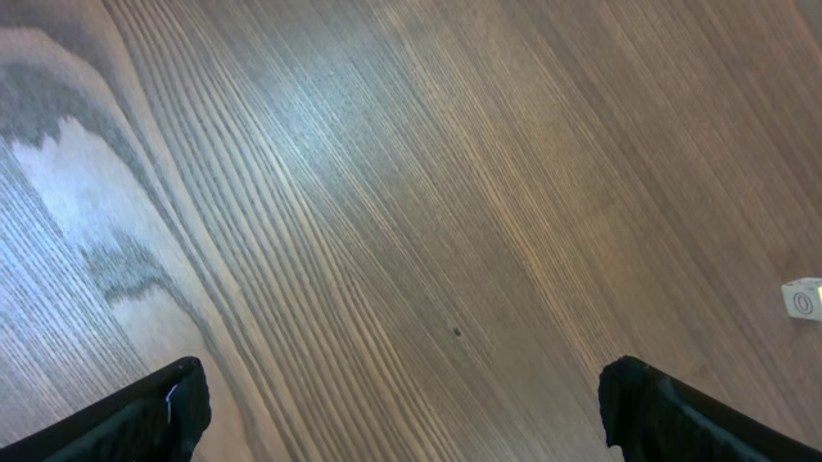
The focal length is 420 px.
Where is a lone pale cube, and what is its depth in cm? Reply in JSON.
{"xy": [803, 298], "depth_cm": 36.4}
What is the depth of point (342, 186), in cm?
31.7
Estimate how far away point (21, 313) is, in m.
0.276
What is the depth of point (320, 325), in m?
0.306
